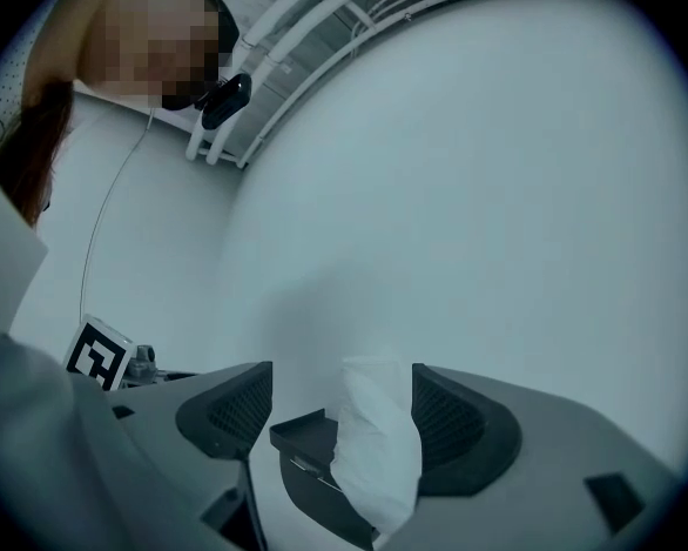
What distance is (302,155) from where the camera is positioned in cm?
53.6

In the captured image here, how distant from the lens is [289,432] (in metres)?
0.17

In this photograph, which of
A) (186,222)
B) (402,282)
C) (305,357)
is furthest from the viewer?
(186,222)

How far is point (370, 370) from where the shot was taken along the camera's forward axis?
0.671ft

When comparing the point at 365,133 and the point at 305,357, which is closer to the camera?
the point at 305,357

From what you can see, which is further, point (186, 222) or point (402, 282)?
point (186, 222)

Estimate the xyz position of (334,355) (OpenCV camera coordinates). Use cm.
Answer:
(-1.5, 12.2, 25.5)

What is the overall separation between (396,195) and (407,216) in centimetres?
4.7

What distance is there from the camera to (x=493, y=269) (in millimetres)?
155

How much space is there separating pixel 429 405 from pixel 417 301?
0.479 ft

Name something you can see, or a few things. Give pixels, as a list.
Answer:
- roll (373, 449)

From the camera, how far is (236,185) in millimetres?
1248

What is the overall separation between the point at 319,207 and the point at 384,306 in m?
0.27

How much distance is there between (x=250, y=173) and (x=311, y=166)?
91.6cm

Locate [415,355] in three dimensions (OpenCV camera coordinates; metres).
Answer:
(0.081, 0.090, 0.184)

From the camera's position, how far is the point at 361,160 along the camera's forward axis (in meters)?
0.33

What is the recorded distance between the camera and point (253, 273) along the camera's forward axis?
1.735ft

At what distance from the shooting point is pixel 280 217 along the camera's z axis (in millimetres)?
498
